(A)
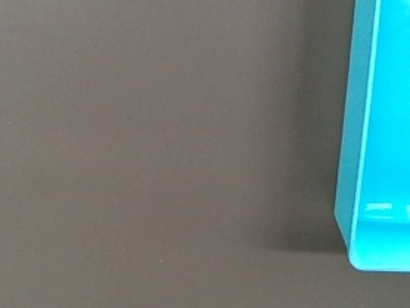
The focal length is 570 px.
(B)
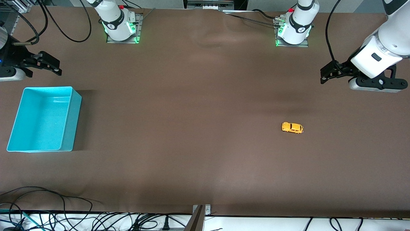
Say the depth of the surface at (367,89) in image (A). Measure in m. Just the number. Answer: 0.483
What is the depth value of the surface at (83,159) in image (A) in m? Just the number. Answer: 0.598
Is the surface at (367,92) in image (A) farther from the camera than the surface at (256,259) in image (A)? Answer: no
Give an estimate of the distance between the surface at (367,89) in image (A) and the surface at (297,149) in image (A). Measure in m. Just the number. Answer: 0.131
